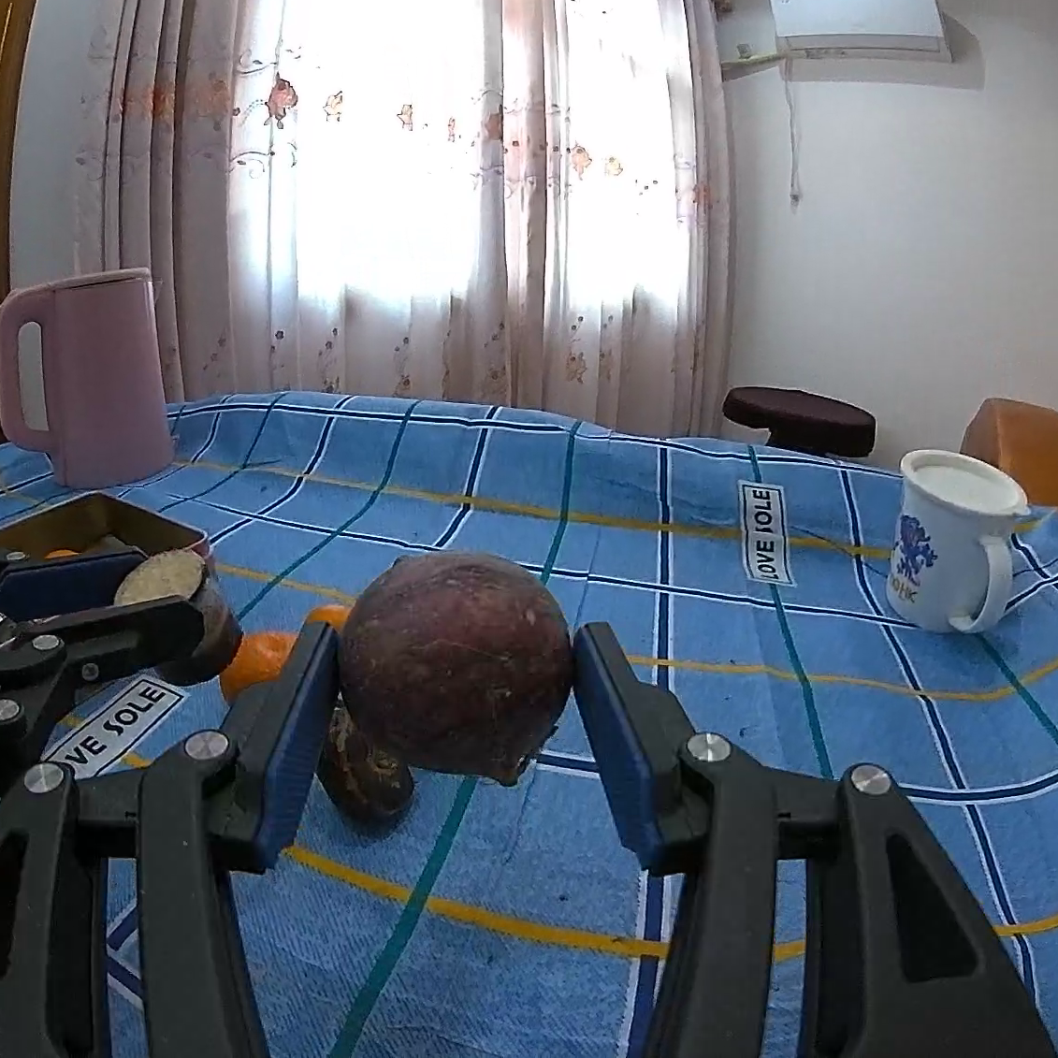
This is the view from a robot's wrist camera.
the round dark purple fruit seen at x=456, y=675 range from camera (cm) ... 9.8
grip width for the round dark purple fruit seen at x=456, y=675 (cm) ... 4.6
